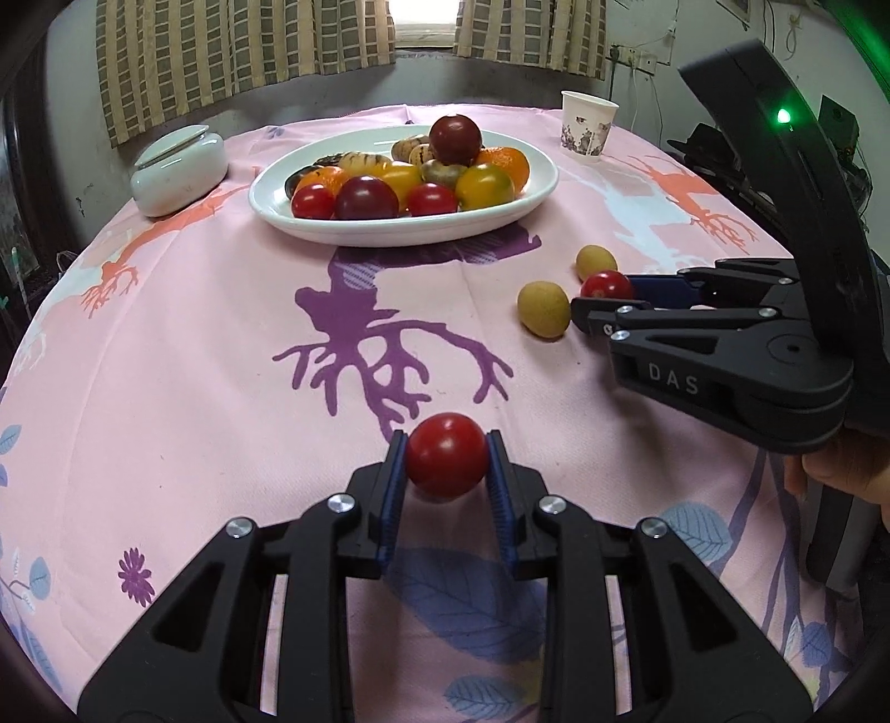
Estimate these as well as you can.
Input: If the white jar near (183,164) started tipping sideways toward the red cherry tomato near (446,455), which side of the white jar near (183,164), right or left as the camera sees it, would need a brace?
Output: right
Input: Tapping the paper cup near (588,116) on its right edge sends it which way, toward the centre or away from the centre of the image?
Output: toward the centre
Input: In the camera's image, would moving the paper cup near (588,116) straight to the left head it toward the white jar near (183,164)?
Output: yes
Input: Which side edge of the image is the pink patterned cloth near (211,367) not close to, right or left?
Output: right
